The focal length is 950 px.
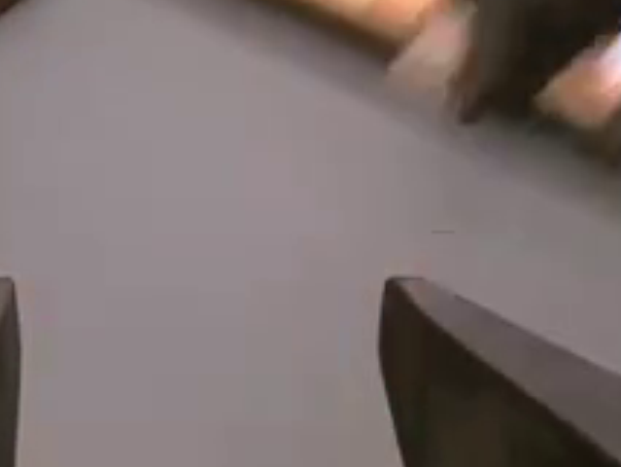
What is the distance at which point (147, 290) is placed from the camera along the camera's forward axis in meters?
0.56

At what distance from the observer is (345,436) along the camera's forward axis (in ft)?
1.75

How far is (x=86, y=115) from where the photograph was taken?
65.0 cm

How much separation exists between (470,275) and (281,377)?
0.17 meters

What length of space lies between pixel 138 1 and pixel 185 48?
0.231ft

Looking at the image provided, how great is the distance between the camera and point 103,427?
0.49 meters

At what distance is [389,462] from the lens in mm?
530

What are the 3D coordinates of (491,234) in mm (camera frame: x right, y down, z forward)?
(117, 0, 681)

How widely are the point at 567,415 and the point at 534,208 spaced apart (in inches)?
25.71

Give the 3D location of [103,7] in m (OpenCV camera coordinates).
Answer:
(-0.169, -0.185, 0.749)

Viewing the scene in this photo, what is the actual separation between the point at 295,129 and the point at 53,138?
18.1 centimetres

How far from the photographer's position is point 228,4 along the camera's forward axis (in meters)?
0.80

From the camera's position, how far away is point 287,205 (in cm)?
64.6

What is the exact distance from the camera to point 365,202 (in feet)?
2.20

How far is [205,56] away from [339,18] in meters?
0.12

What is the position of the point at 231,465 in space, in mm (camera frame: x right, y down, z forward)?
(-43, 119, 497)

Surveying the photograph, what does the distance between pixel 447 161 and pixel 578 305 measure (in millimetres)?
140

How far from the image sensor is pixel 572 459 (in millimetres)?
75
